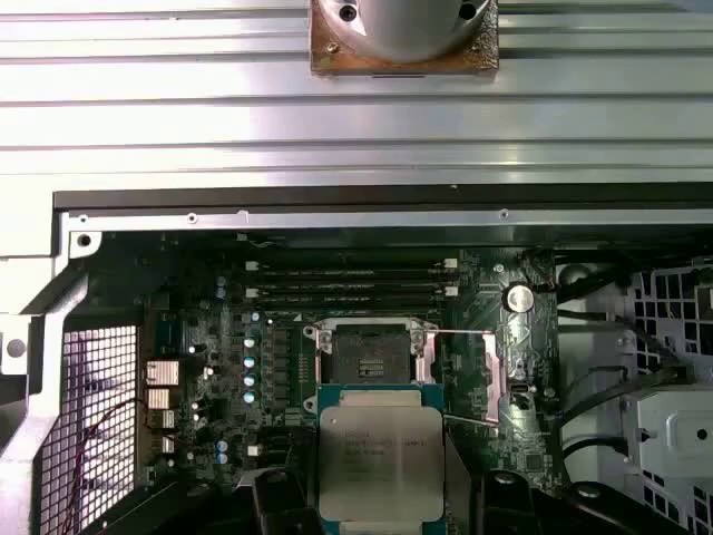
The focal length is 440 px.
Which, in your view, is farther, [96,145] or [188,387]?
[96,145]

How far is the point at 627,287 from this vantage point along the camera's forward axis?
350mm

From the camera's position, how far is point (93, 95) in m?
0.38

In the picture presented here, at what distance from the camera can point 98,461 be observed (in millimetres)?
260

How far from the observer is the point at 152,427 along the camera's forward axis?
32.1 centimetres

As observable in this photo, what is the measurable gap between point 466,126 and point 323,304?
7.49 inches

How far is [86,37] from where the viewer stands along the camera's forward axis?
380 mm

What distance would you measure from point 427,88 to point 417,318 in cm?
19.4

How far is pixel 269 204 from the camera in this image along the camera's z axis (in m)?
0.20

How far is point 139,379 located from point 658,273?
375mm

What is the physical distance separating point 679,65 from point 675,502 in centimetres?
34.3

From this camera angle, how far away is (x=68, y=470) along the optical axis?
233mm

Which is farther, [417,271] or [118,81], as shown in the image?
[118,81]

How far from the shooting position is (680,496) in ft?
0.96

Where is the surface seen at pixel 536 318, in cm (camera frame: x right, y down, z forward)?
(13.9, 3.5, 33.7)

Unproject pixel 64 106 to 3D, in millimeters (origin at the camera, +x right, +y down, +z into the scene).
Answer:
(-250, -143, 376)

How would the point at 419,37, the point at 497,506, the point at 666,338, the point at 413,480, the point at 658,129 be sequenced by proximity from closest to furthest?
the point at 497,506 < the point at 413,480 < the point at 666,338 < the point at 419,37 < the point at 658,129
